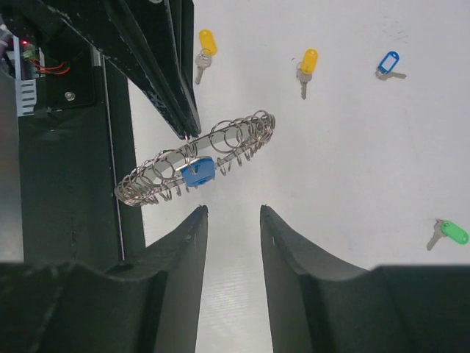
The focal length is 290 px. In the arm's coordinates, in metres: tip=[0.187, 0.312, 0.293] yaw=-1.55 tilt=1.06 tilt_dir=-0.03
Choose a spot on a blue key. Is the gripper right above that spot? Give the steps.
Blue key: pixel (204, 167)
Spot straight below the gripper: (218, 224)
Offset right in the image ≈ -0.016 m
Offset up in the image ≈ 0.031 m
Image right, in the arm's axes = (cos(yaw), sin(yaw)) = (cos(-1.55), sin(-1.55)) = (0.021, -1.000)
Image up, in the arm's axes = (-sin(yaw), cos(yaw)) = (1.000, 0.021)
Move = offset right · image right + offset up · image up = -0.016 · (0.021, -1.000) + 0.031 · (1.000, 0.021) = (0.031, 0.017) m
Goal = tip + move = (0.187, 0.312) + (0.031, 0.017) = (0.218, 0.329) m
Distance to move = √(0.031² + 0.017²) = 0.035 m
Lined up (within 0.02 m)? 0.035 ≥ 0.02, so no
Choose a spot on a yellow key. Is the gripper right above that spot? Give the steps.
Yellow key: pixel (208, 43)
Spot straight below the gripper: (218, 224)
Offset right in the image ≈ -0.021 m
Offset up in the image ≈ 0.289 m
Image right, in the arm's axes = (cos(yaw), sin(yaw)) = (cos(-1.55), sin(-1.55)) = (0.021, -1.000)
Image up, in the arm's axes = (-sin(yaw), cos(yaw)) = (1.000, 0.021)
Move = offset right · image right + offset up · image up = -0.021 · (0.021, -1.000) + 0.289 · (1.000, 0.021) = (0.289, 0.027) m
Goal = tip + move = (0.187, 0.312) + (0.289, 0.027) = (0.476, 0.339) m
Distance to move = √(0.289² + 0.027²) = 0.290 m
Lined up (within 0.02 m)? 0.290 ≥ 0.02, so no
